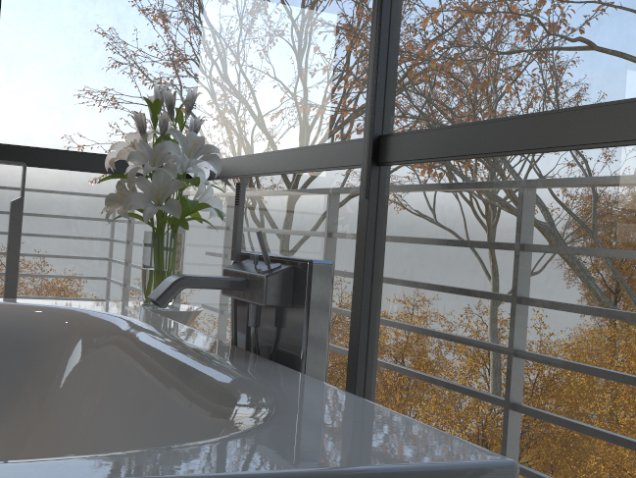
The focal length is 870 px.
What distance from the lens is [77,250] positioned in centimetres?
634

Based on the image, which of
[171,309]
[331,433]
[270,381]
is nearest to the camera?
[331,433]

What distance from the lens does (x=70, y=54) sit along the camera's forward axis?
6464 mm

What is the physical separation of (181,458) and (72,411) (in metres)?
1.38

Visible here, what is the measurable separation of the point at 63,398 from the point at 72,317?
0.26 metres

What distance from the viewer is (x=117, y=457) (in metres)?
0.96

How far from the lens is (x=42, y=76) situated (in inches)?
250

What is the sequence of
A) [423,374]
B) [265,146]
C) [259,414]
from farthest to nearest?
[265,146] > [423,374] > [259,414]

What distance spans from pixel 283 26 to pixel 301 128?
1582 centimetres

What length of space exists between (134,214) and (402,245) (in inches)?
51.9

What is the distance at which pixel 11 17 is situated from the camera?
6.26m

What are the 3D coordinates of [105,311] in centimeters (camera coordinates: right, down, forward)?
(-61, 21, 249)

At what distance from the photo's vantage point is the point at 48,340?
2.44 meters

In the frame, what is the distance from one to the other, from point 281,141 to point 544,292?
7.46ft

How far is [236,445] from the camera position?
106cm

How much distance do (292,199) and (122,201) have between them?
19.1 m

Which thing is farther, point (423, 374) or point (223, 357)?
point (423, 374)

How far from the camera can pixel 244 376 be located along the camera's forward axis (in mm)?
1578

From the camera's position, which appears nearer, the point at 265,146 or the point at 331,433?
the point at 331,433

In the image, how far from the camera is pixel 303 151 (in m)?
3.11

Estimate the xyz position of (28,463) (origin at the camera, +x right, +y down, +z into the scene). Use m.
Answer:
(-0.30, 0.24, 0.91)

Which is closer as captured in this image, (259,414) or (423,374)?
(259,414)

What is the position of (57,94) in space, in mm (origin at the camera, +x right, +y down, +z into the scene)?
(-1931, -1067, 6347)
